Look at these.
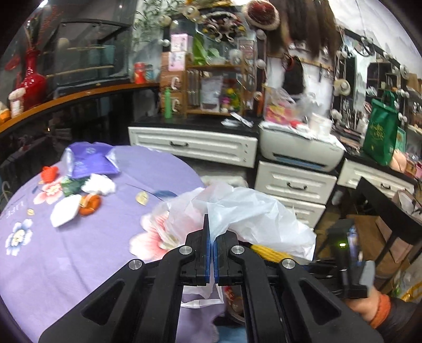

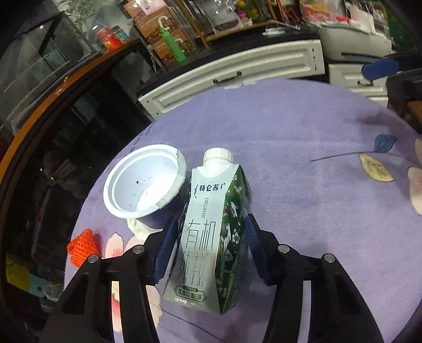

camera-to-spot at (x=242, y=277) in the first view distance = 6.5 cm.
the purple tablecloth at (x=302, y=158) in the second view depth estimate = 14.1 cm.
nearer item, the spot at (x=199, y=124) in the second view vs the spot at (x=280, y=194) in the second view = The spot at (x=280, y=194) in the second view.
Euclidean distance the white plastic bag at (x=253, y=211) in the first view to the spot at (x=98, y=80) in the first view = 106.5 cm.
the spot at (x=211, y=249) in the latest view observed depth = 8.8 cm.
